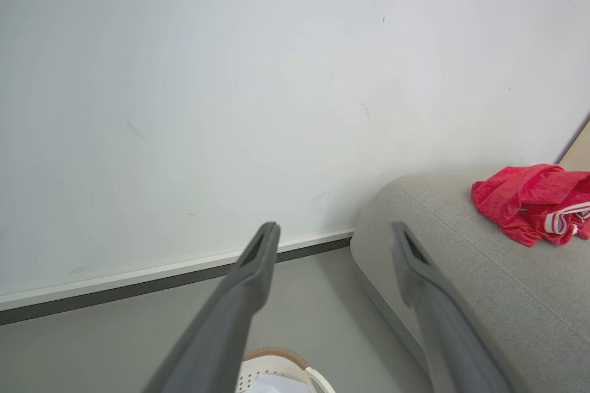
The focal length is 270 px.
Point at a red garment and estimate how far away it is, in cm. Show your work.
Pixel: (538, 200)
Endpoints: (538, 165), (541, 237)
Span in the image = sqrt((541 - 538)^2 + (237 - 165)^2) = 72 px
Real span ≈ 11.8 cm
Depth = focal length * real span / span in the image = 270 * 11.8 / 72 = 44.2 cm
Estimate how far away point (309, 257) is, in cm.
74.2
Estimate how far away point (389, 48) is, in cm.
52.1
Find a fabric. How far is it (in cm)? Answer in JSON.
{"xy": [575, 311], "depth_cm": 33.7}
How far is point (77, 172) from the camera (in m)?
0.371
